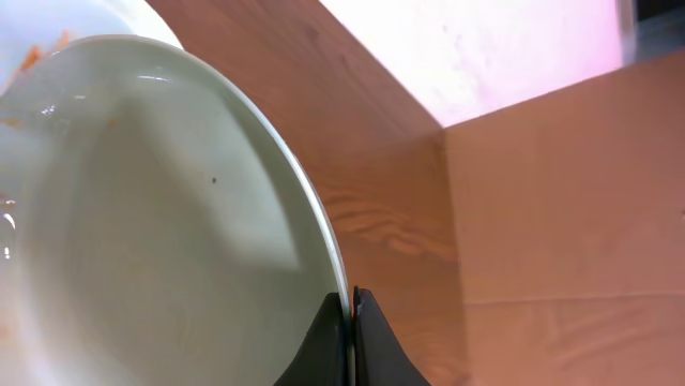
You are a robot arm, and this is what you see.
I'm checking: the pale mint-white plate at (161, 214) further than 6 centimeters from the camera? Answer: Yes.
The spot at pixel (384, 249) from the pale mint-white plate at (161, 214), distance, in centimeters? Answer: Estimated: 41 centimeters.
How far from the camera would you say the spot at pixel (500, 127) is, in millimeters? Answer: I'd say 755 millimeters.
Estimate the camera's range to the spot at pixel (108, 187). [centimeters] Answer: Depth: 13 centimeters.
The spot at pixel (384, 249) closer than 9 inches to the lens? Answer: No.
